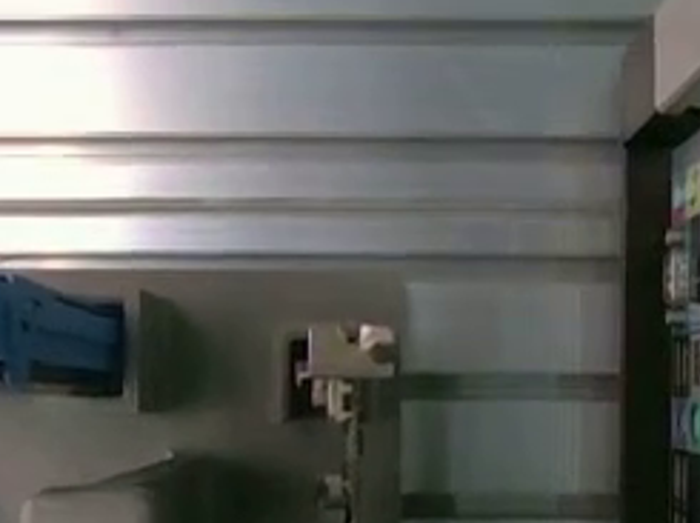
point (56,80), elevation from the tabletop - 0.0 centimeters
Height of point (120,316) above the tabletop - 4.4 centimeters
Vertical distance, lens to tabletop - 37.8 centimeters
